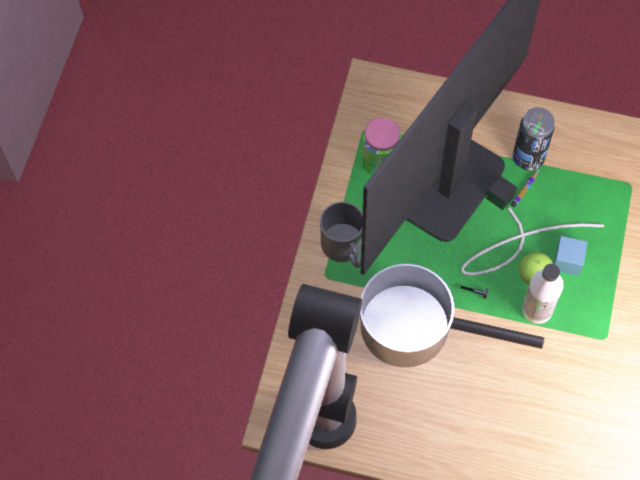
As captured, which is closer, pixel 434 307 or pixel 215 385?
pixel 434 307

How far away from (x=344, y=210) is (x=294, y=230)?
3.183ft

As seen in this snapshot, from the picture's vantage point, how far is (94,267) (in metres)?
3.401

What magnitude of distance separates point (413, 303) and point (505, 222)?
9.84 inches

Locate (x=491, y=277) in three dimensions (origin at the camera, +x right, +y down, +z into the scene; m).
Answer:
(0.326, 0.071, 2.483)

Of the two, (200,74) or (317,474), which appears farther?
(200,74)

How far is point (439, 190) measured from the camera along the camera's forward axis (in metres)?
2.538

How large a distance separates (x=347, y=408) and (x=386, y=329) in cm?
28.5

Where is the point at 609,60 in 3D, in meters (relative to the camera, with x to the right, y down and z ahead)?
(0.808, -0.501, 3.643)

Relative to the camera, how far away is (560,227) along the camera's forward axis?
2.520m

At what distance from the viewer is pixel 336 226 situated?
2.527 m

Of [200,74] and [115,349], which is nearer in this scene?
[115,349]

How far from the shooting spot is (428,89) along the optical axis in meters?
2.657

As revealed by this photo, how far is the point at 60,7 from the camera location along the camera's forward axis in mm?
3520

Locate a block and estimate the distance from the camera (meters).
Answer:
(501, 193), 2.512 meters

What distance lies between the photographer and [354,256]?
7.946ft

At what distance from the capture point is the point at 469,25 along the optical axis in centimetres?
369.7

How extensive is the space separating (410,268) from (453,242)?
15.2 centimetres
